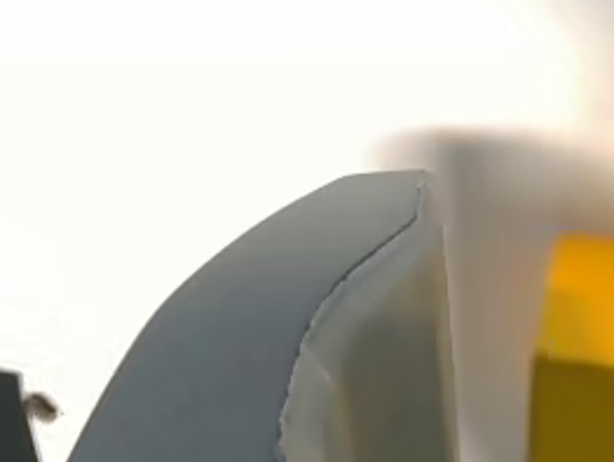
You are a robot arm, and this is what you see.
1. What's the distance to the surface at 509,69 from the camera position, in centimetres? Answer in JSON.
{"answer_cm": 15.4}
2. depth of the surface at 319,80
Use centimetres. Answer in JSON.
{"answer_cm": 16.7}
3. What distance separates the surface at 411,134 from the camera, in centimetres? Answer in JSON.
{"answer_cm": 16.6}
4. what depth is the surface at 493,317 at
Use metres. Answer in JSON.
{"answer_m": 0.178}
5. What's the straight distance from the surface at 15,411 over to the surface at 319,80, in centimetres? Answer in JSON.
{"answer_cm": 12.2}
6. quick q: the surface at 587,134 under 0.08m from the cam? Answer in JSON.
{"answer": false}
